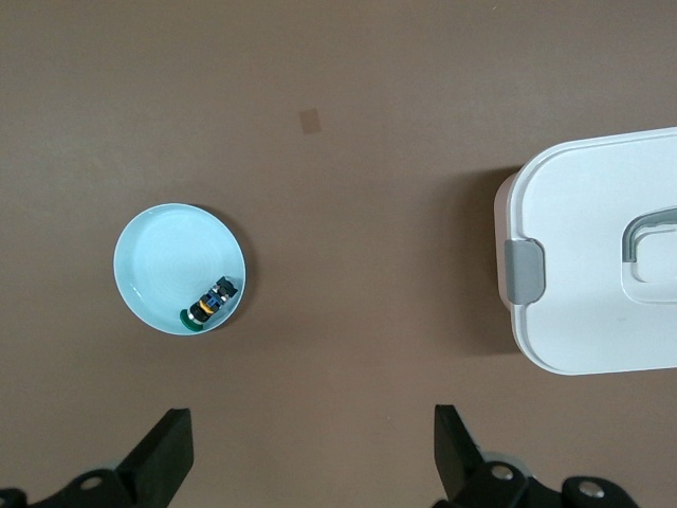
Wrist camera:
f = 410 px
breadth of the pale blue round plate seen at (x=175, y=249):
188 mm.
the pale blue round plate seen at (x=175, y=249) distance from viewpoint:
574 mm.
